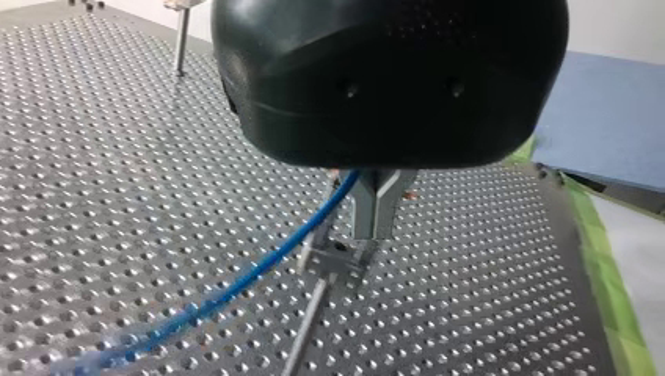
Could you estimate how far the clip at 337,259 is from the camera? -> 22 cm.
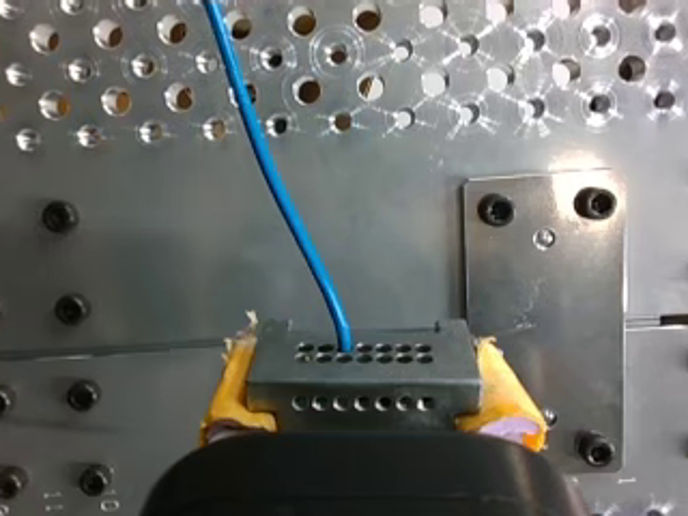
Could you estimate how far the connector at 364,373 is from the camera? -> 11 cm.
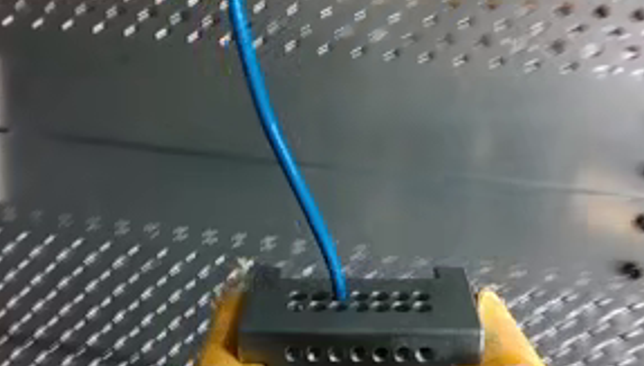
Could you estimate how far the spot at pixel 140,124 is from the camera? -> 44 cm.
